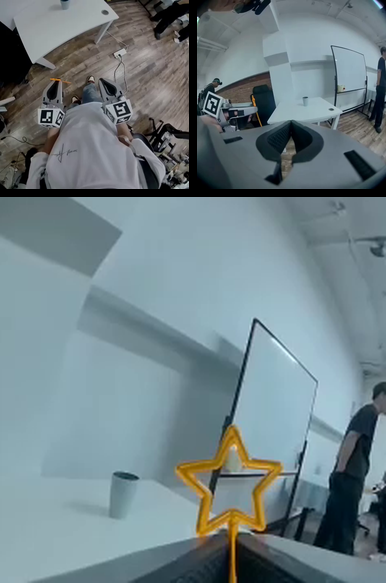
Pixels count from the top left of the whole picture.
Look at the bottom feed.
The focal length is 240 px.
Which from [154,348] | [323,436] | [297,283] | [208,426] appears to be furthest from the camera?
[323,436]

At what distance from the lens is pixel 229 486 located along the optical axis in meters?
1.755

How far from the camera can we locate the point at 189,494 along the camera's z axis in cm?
148.0

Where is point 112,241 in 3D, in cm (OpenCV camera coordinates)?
(-27.3, -49.5, 75.8)

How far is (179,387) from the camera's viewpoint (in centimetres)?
137.8

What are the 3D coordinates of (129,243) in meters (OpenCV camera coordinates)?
(-0.273, -0.608, 0.951)

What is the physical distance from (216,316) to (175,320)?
0.286 m

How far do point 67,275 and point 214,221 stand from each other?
91.0cm

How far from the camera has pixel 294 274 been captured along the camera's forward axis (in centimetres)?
192.5

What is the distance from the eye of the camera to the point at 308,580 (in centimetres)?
5.6

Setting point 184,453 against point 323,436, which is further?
point 323,436

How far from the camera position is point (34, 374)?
2.428ft

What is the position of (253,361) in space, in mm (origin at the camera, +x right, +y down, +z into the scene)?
(328, -159, 1306)

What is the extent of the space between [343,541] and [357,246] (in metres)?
2.767

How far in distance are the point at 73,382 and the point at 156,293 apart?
518 mm

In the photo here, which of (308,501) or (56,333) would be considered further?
(308,501)

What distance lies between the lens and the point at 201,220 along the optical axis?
47.16 inches

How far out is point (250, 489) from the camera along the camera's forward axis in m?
1.952

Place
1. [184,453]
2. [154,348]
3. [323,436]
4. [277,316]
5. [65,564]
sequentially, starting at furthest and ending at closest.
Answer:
[323,436] > [277,316] > [184,453] > [154,348] > [65,564]

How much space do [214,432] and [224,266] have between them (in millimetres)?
1039

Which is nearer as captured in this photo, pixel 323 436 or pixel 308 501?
pixel 308 501

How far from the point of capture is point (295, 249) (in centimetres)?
193.4

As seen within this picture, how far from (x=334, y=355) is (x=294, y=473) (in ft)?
5.897
